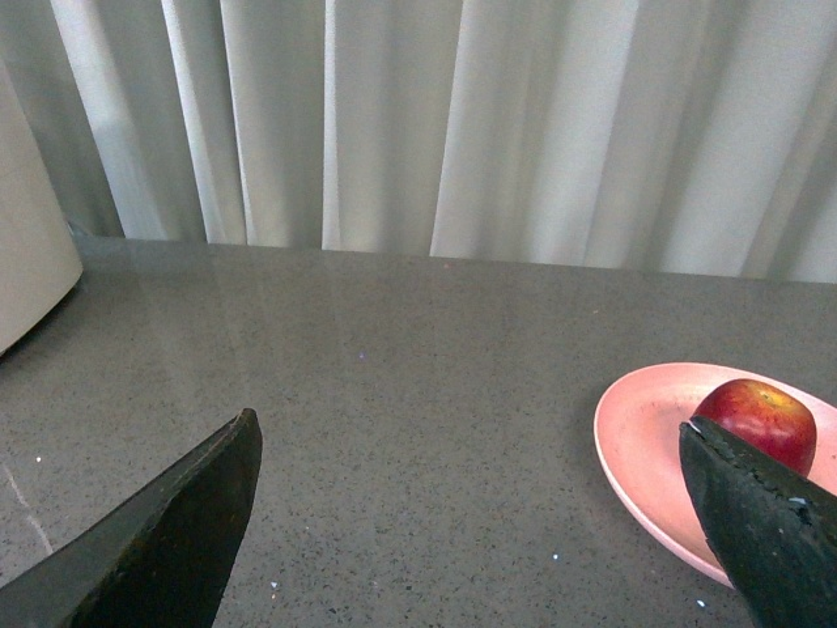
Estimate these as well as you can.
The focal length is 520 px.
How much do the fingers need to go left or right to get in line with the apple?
Just about 22.7 cm right.
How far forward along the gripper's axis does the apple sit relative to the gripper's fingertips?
Estimated 19.9 cm.
